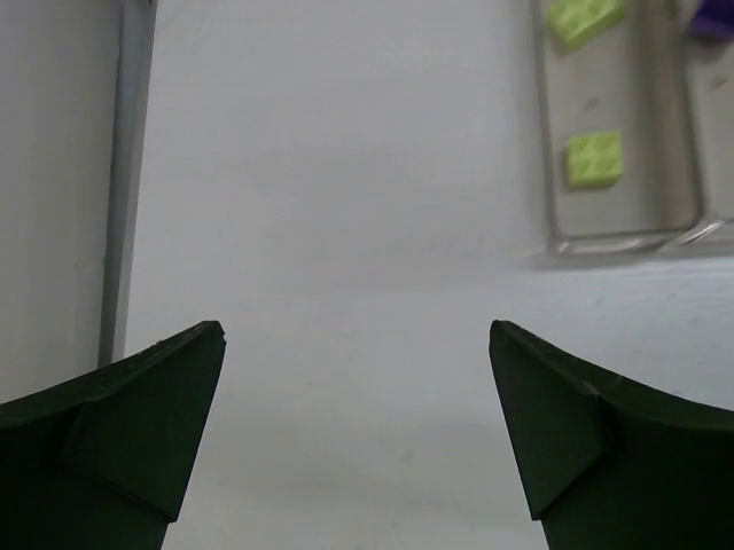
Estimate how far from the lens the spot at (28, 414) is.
Estimated at 7 centimeters.
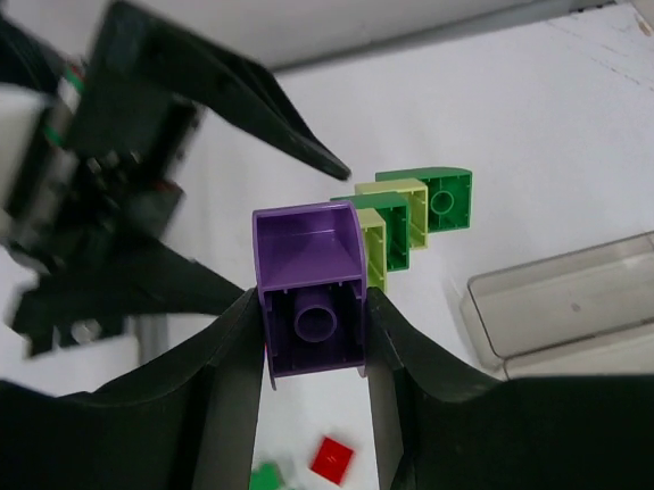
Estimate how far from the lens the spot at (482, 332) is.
Estimated at 44 centimeters.
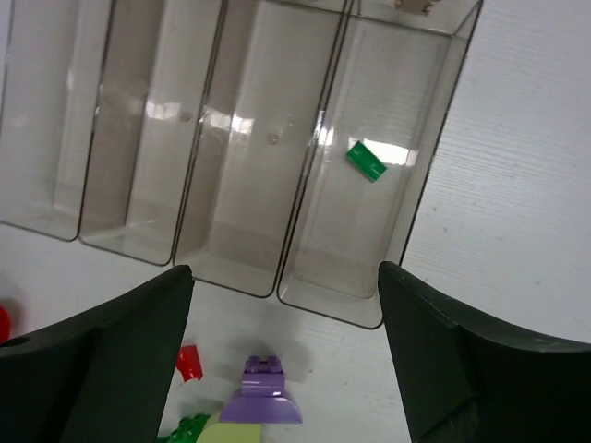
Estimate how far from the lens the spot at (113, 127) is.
Estimated at 28 centimeters.
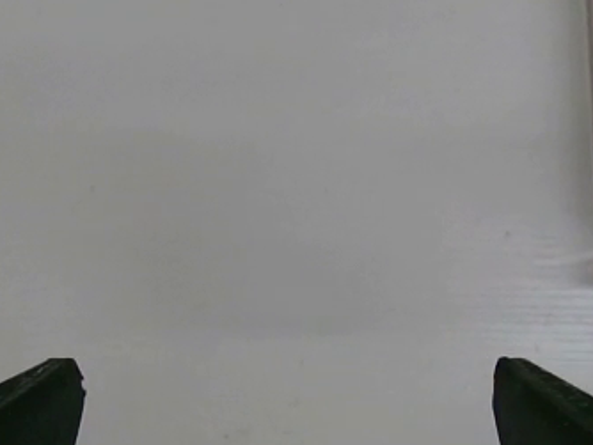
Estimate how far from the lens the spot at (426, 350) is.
Estimated at 35 centimeters.
